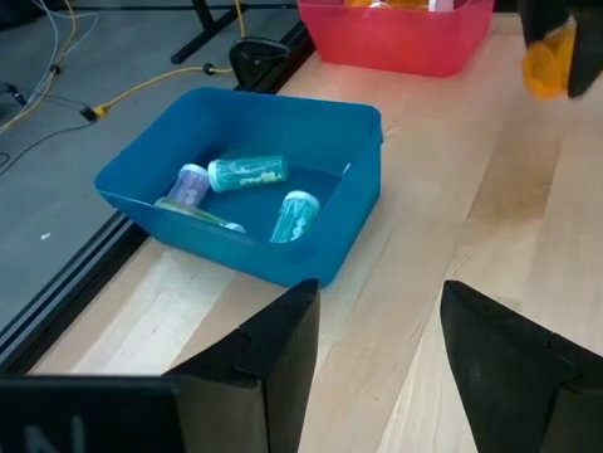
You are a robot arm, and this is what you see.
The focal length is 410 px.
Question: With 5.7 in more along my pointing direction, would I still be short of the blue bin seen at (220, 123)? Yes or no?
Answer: yes

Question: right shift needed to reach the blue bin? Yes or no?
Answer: no

